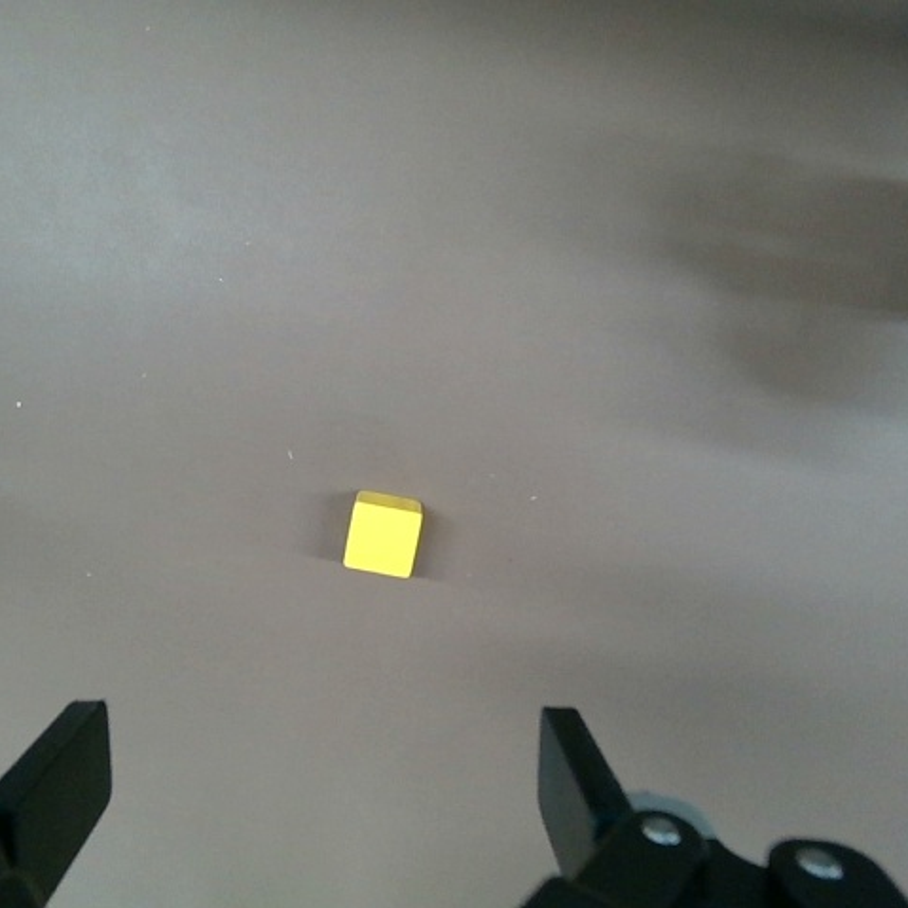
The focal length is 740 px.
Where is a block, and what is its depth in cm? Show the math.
Pixel: (385, 533)
Edges: (347, 527), (419, 541)
Size in the image = sqrt((419 - 347)^2 + (541 - 527)^2) = 73 px
Actual size: about 5.3 cm
Depth = focal length * actual size / size in the image = 740 * 5.3 / 73 = 53.7 cm
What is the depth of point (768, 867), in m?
0.10
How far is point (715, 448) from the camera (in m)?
0.56
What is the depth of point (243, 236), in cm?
55.7
